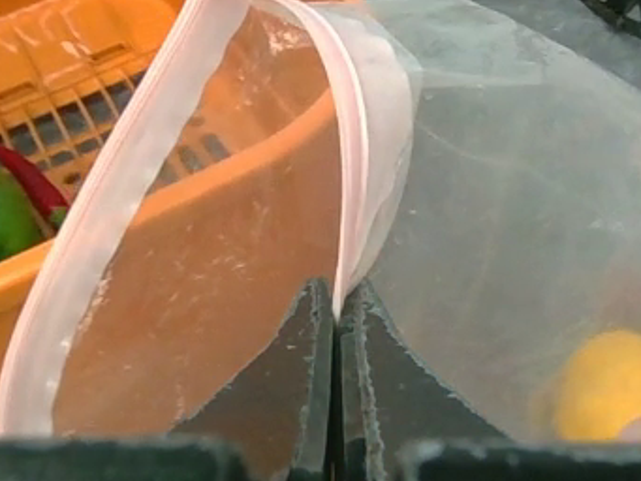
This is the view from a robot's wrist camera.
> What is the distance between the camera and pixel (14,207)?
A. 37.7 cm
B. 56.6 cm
A.
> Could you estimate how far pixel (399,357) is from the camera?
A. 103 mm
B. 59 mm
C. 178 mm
A.
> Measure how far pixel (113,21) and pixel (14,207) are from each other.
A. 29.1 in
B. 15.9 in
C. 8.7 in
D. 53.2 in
C.
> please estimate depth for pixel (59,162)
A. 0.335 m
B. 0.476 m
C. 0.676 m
B.
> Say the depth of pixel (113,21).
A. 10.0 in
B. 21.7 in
B.
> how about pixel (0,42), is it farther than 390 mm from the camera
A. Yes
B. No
A.
